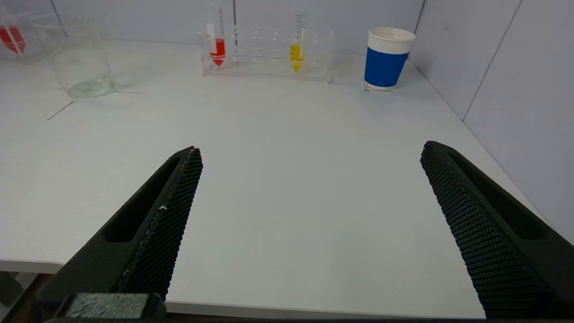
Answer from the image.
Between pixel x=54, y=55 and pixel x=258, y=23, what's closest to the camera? Pixel x=54, y=55
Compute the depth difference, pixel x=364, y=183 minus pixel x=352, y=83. -21 cm
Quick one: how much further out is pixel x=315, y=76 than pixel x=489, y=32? 14 cm
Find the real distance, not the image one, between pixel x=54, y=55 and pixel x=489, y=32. 59 cm
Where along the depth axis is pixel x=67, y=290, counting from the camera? 6 cm
